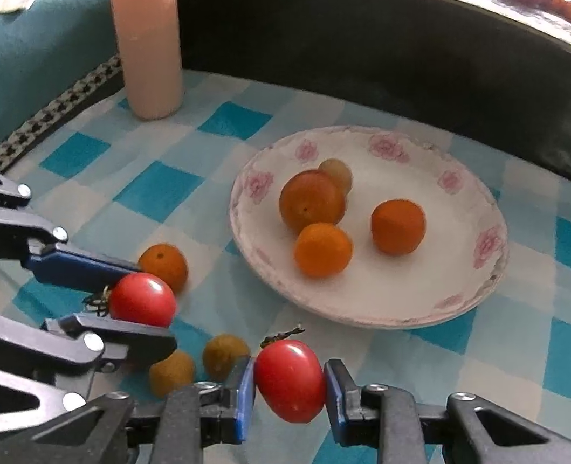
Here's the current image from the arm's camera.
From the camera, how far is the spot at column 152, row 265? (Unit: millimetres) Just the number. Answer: 221
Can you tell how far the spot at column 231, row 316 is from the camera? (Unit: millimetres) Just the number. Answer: 223
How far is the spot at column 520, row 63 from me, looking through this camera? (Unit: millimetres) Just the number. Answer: 267
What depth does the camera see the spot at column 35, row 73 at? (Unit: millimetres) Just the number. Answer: 300
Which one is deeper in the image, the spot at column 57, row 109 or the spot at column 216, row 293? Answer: spot at column 57, row 109
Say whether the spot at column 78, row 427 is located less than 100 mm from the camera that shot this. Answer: yes
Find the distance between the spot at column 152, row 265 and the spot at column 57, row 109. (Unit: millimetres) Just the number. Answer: 241
